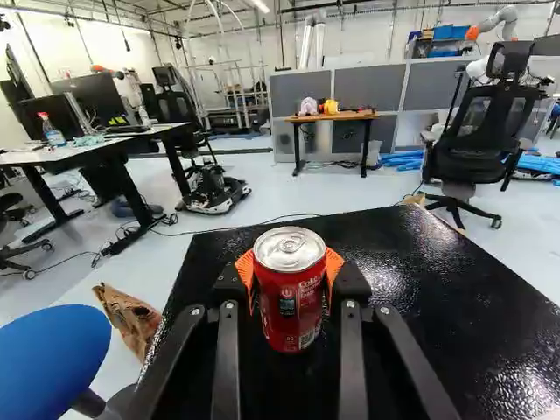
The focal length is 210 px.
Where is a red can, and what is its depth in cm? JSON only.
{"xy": [290, 262], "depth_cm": 14.8}
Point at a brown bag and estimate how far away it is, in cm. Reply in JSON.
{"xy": [131, 315], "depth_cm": 83.3}
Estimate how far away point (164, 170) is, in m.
3.388
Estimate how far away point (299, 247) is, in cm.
16.0
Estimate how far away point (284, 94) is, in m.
2.704
